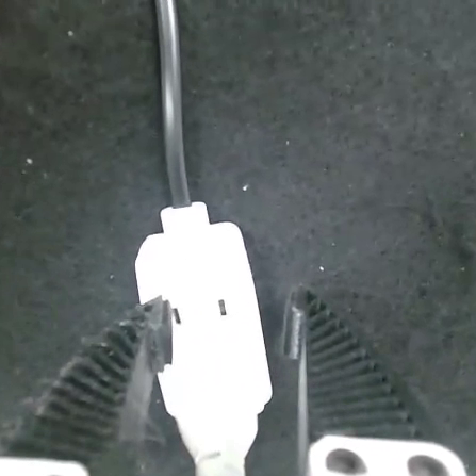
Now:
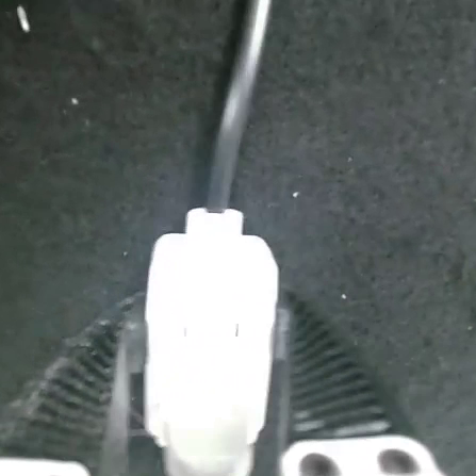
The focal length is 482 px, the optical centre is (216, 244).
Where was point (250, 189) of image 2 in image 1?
[203, 193]
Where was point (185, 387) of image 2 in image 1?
[181, 383]
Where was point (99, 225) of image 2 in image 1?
[81, 259]
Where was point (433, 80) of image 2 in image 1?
[344, 49]
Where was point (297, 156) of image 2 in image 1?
[236, 153]
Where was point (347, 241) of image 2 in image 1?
[309, 217]
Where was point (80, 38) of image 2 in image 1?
[17, 108]
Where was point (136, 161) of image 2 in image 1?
[95, 196]
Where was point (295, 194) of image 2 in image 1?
[245, 187]
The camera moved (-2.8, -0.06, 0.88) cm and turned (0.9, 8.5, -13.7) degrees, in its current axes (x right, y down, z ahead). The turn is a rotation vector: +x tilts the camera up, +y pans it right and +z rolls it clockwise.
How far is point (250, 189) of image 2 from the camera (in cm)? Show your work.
In image 1: (203, 193)
Lens distortion: small
Without the rotation = (203, 193) rotated by (-0.9, -8.5, 13.7) degrees = (143, 190)
Disparity in x = 143 - 250 = -107 px
Pixels from centre = 143 - 216 = -73 px
Depth = (focal length · move right - pixels from centre · move ahead) / disparity = (482 · (-2.8) - (-73) · 0.88) / (-107) = (-1349.6 - (-64.24)) / (-107) = -1285.36 / (-107) = 12.0 cm
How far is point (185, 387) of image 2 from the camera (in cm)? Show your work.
In image 1: (181, 383)
Lens distortion: small
Without the rotation = (181, 383) rotated by (-0.9, -8.5, 13.7) degrees = (74, 374)
Disparity in x = 74 - 185 = -111 px
Pixels from centre = 74 - 216 = -142 px
Depth = (focal length · move right - pixels from centre · move ahead) / disparity = (482 · (-2.8) - (-142) · 0.88) / (-111) = (-1349.6 - (-124.96)) / (-111) = -1224.64 / (-111) = 11.0 cm
